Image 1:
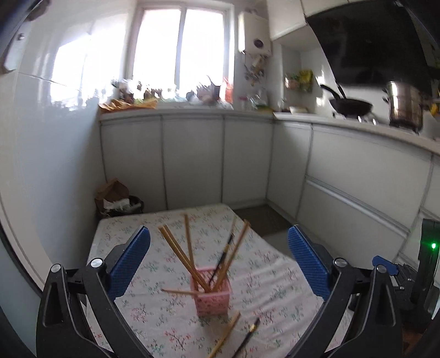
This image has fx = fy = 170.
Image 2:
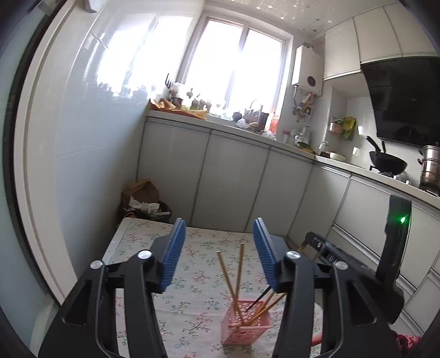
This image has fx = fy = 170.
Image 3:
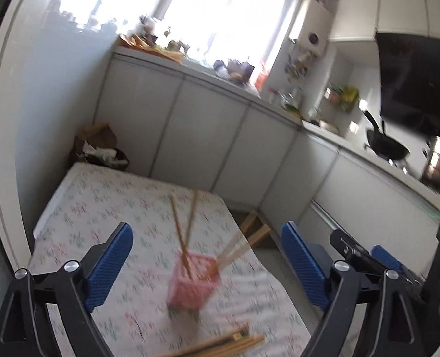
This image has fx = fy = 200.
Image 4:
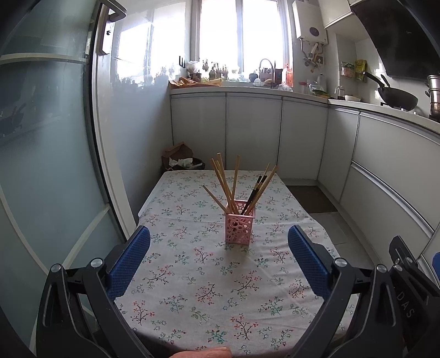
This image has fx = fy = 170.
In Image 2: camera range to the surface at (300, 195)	122 cm
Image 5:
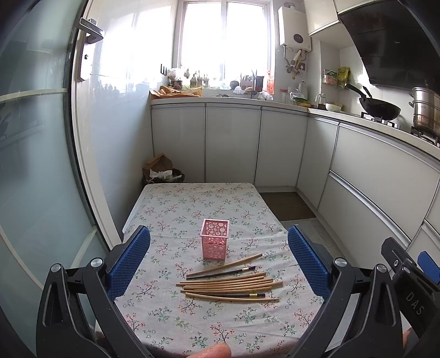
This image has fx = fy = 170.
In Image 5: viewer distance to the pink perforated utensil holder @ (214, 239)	41 cm
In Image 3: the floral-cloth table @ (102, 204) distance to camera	49 cm
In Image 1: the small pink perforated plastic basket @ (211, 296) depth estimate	26 cm
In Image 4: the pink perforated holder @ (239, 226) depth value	42 cm
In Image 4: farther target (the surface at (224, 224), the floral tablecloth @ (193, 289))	The surface at (224, 224)
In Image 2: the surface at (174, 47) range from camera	94 cm
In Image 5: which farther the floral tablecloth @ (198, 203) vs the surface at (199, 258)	The floral tablecloth @ (198, 203)
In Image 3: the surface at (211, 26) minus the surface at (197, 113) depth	33 cm
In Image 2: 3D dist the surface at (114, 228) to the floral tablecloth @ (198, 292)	54 cm
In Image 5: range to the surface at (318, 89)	126 cm
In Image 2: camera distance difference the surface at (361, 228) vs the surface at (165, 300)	33 cm
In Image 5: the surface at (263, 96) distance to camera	144 cm
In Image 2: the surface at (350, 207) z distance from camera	76 cm
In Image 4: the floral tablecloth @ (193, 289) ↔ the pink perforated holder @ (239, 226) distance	19 cm
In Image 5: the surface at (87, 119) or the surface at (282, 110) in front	The surface at (87, 119)
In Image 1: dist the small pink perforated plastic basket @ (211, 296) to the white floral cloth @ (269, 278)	21 cm
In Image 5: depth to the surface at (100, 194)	39 cm
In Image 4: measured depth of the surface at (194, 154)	127 cm
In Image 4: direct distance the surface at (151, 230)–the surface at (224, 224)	23 cm
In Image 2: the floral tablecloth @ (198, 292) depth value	38 cm
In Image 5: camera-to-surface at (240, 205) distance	70 cm
